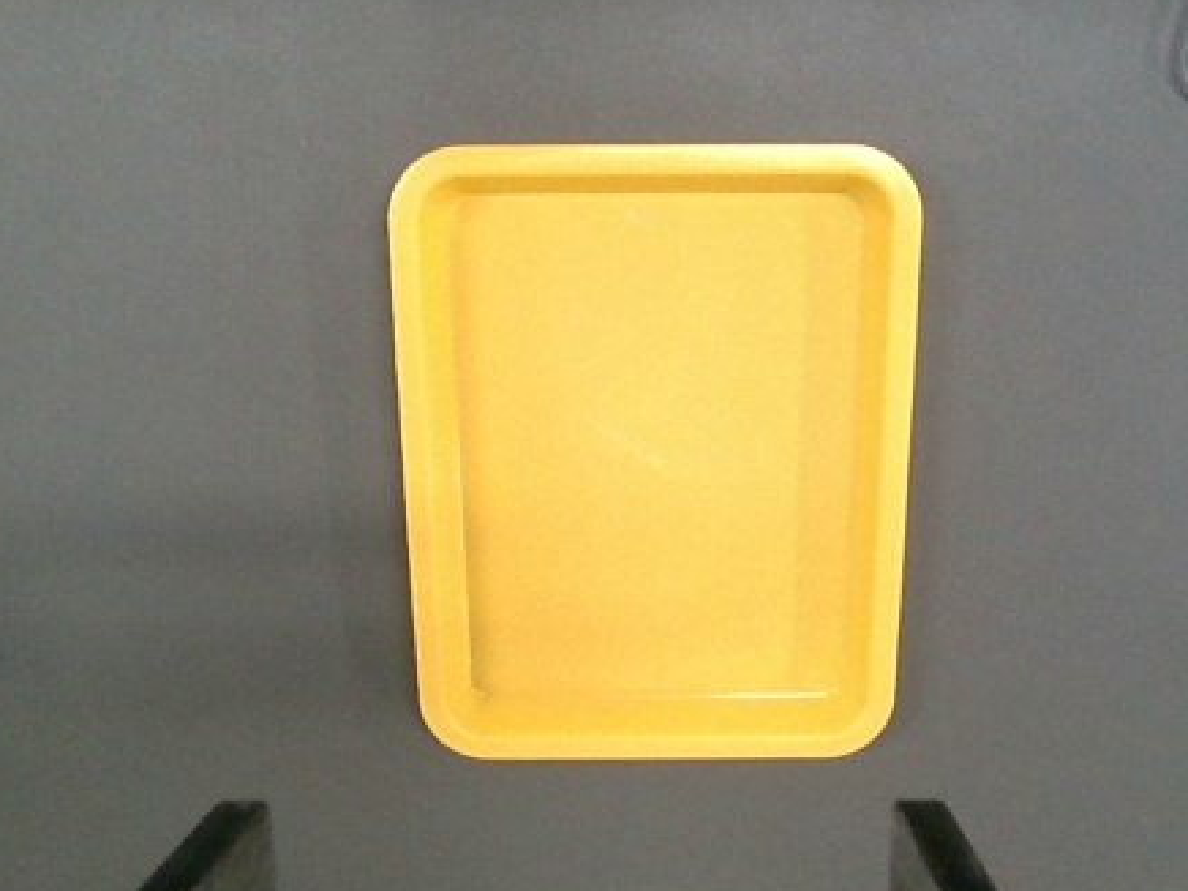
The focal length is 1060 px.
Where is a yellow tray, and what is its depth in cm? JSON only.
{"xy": [658, 339], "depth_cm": 56.1}
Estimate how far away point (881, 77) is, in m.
0.53
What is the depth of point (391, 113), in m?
0.54
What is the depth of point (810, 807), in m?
0.63
